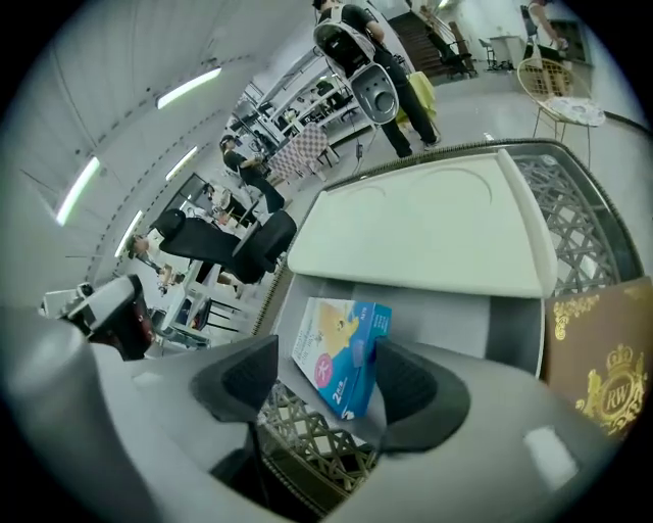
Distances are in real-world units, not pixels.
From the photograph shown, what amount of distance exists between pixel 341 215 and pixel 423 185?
96 mm

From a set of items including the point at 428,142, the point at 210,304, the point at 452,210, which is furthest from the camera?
the point at 210,304

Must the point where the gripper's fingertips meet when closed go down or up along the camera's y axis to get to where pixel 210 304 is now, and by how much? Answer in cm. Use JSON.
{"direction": "down", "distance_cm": 46.8}

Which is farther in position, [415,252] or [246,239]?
[246,239]

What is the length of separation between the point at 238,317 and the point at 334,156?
9.274ft

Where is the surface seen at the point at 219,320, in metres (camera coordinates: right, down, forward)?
(-1.717, 0.961, 2.079)

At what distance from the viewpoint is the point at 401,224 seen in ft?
0.408

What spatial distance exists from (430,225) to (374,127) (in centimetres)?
332.7

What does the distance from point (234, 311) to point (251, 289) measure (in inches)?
18.24

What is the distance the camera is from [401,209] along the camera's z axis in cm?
13.0

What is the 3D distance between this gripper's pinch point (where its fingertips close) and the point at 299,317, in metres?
0.098

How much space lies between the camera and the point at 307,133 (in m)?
1.822

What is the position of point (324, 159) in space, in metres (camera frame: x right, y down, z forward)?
(-0.045, -1.942, 2.674)

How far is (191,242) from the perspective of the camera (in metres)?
0.749

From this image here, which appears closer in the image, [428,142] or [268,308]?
[268,308]

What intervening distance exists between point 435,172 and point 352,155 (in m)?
2.592

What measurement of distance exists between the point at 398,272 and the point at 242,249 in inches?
32.10

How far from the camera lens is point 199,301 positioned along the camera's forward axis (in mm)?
1163

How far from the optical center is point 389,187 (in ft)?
0.503

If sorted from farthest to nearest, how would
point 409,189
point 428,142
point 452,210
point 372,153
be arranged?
point 372,153, point 428,142, point 409,189, point 452,210

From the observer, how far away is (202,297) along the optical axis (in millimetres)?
1146

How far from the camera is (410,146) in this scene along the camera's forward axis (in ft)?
4.406

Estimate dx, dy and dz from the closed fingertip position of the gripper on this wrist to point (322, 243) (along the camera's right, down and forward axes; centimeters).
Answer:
(0.2, -7.2, 7.0)

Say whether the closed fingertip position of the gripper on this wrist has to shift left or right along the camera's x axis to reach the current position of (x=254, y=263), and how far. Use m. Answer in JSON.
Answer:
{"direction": "left", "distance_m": 0.442}

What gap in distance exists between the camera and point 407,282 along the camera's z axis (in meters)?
0.103

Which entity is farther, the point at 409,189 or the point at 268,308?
the point at 268,308

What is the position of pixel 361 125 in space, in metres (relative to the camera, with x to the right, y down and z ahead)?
(0.644, -2.530, 2.304)
